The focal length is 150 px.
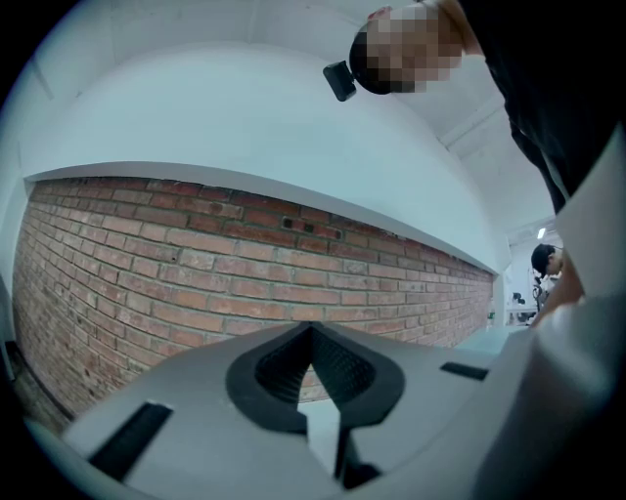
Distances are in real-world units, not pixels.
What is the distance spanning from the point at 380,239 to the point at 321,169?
1.296 feet

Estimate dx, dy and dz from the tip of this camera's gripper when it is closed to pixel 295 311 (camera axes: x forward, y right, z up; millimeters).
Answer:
(336, -59, -139)

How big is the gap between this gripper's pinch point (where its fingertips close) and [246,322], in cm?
38.0

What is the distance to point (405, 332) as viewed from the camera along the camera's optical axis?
1.896 ft

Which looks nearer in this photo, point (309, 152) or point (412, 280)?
point (309, 152)

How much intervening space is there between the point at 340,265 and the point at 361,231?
0.576 feet

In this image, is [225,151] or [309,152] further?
[309,152]

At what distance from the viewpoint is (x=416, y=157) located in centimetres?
68.8

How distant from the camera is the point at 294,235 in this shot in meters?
0.495

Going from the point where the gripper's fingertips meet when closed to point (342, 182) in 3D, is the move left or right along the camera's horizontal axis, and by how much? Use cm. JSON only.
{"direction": "right", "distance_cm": 8.7}

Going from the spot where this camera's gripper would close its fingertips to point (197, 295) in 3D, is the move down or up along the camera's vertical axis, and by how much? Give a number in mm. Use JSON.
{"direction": "down", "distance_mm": 79}

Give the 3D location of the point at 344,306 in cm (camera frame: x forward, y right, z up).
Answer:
(50.3, 11.7, -20.1)

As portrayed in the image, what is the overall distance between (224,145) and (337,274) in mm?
545

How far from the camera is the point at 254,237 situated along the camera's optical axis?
17.72 inches

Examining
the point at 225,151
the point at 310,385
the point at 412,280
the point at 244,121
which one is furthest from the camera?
the point at 412,280

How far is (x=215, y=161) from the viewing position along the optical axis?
0.311 m

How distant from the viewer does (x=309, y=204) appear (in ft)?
1.532

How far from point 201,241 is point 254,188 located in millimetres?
229

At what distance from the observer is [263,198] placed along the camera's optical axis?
1.584 ft

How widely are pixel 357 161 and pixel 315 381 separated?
31.22 inches

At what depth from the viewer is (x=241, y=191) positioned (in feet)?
1.513

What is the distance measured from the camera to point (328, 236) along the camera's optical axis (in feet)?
1.758

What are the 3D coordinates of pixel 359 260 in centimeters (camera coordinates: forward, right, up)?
(56.2, 18.5, -4.0)

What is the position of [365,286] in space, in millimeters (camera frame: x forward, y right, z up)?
(548, 207, -142)

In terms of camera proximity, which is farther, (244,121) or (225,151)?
(244,121)

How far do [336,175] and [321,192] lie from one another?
96 millimetres

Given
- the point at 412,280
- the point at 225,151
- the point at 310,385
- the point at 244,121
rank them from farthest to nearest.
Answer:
the point at 412,280, the point at 310,385, the point at 244,121, the point at 225,151
